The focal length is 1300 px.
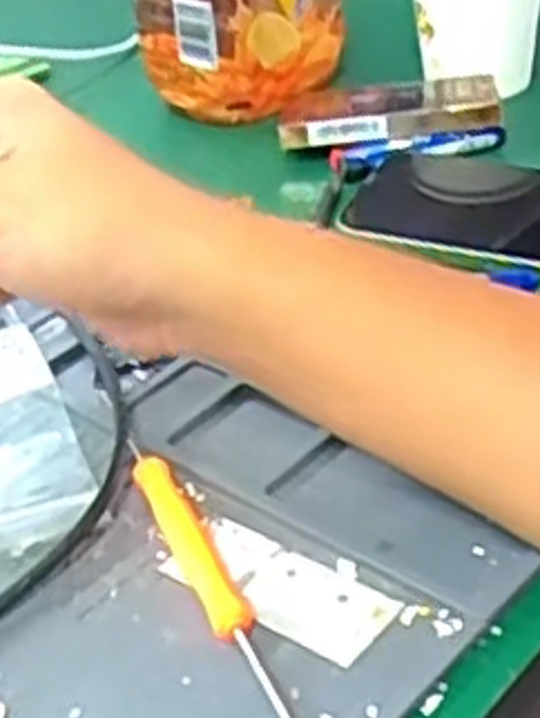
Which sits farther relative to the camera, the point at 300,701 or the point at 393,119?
the point at 393,119

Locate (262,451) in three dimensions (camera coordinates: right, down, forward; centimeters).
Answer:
(-0.3, 3.0, 42.9)

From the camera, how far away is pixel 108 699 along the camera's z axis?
351 millimetres

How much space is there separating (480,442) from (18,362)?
0.633 feet

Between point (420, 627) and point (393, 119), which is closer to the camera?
point (420, 627)

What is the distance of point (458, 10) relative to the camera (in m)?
0.618

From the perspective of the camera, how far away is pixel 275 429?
436 millimetres

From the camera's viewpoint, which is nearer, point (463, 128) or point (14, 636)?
point (14, 636)

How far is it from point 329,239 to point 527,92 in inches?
12.08

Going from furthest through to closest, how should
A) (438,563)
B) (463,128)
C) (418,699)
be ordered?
(463,128)
(438,563)
(418,699)

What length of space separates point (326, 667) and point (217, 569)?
1.85 inches

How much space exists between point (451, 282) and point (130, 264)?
0.301 feet

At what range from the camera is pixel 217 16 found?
0.612 metres

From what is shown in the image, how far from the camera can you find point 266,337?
0.374m

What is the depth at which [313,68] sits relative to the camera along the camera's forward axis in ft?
2.141

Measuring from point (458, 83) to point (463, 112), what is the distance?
0.045 metres

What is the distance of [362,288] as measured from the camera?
1.207 ft

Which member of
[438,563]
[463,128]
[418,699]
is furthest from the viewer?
[463,128]

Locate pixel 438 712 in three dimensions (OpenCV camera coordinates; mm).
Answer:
(44, 92, 339)

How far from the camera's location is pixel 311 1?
25.24 inches

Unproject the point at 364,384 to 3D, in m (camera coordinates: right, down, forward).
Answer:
(0.027, 0.007, 0.371)

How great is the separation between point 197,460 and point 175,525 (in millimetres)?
33

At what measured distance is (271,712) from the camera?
1.111ft
